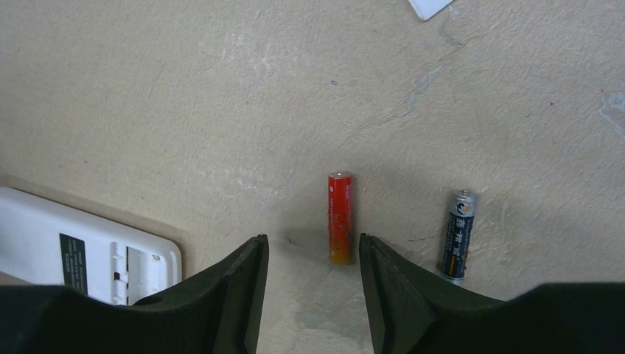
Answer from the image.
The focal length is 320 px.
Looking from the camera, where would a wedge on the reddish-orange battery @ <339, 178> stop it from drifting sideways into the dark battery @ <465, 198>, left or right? right
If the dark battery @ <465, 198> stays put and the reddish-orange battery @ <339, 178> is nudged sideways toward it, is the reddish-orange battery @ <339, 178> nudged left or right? right
